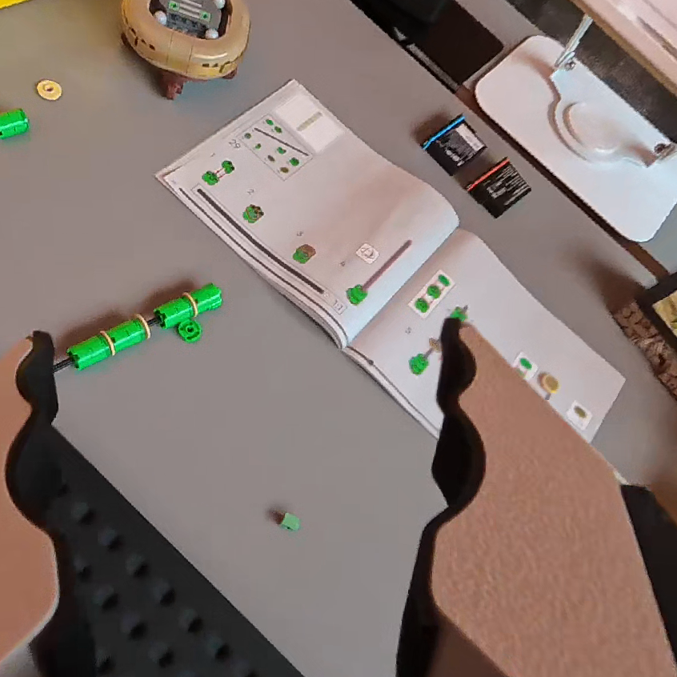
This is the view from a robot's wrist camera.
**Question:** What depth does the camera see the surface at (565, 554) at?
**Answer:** Around 8.2 cm

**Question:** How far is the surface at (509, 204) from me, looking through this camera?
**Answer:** Around 61.1 cm

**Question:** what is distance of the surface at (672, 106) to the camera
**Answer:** Around 222.1 cm

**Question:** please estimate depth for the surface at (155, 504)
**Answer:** Around 38.0 cm

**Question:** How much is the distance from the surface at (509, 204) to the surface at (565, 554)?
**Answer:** Around 56.0 cm

